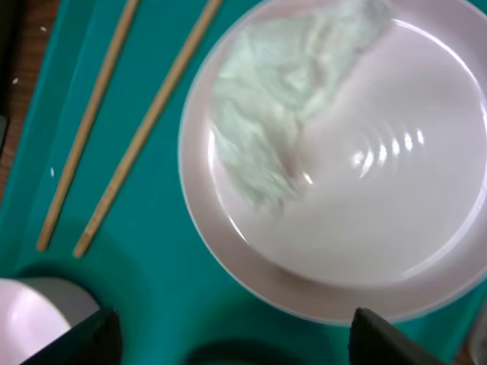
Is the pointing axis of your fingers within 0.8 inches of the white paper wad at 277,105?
no

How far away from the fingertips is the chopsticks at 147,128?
around 17.6 centimeters

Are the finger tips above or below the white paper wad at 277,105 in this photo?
below

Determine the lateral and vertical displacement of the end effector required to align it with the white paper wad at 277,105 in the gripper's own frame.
2.4 centimeters right, 2.9 centimeters up

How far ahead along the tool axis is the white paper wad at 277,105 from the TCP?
around 14.5 centimeters

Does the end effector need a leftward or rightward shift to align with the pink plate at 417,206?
right

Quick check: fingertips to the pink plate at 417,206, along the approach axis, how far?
around 10.7 centimeters

